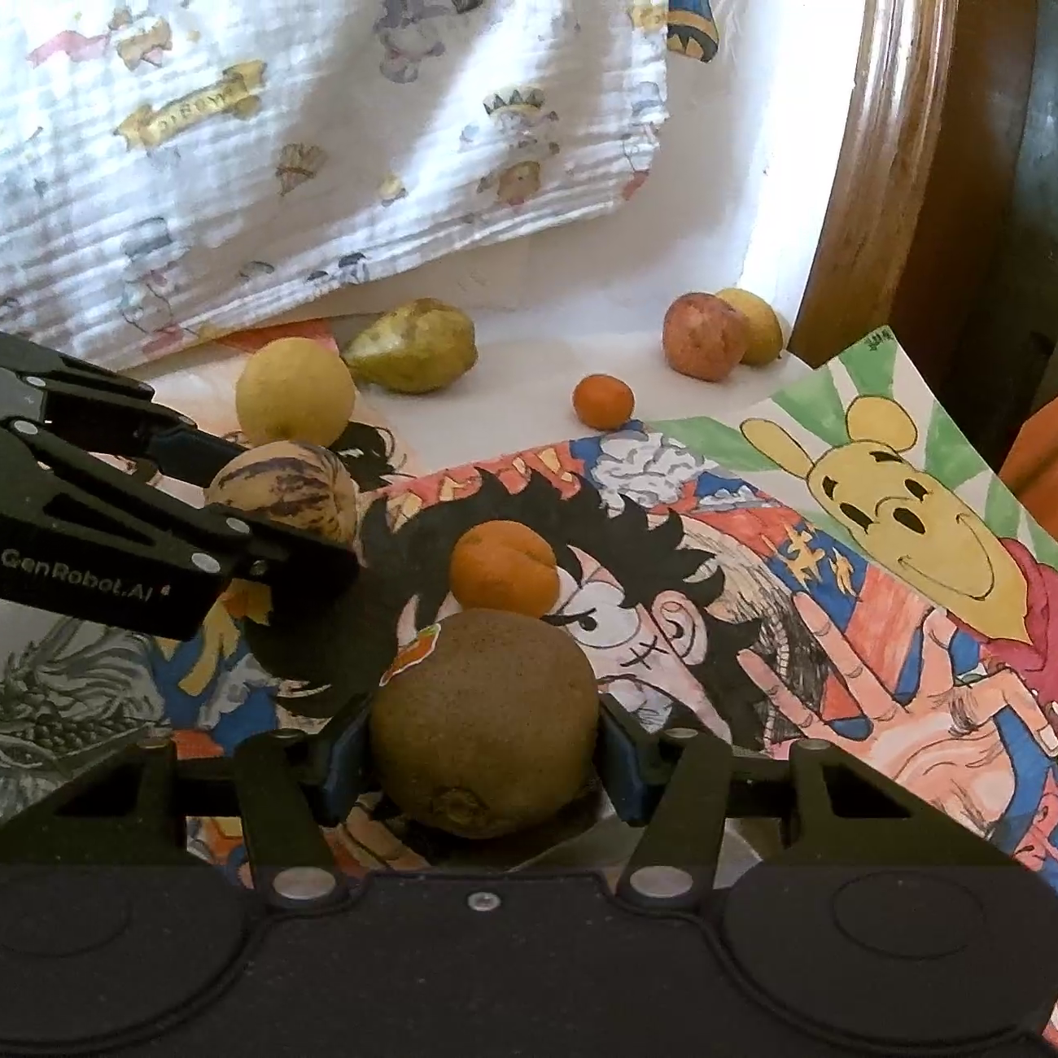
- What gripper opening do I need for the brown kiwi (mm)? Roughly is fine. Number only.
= 46
